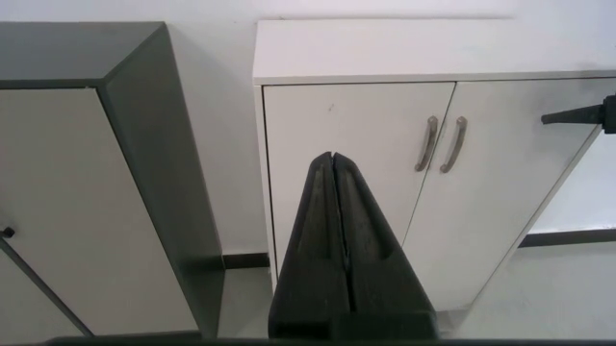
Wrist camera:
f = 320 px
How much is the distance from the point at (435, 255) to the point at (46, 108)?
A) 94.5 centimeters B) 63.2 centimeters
B
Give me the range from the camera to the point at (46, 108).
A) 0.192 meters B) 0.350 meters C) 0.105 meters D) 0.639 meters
B
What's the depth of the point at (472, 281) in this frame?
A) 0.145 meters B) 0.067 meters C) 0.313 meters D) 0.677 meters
D
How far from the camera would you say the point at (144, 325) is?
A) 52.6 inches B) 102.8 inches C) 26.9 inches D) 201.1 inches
C
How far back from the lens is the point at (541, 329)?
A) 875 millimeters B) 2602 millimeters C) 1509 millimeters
A
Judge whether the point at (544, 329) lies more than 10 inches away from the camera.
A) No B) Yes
B
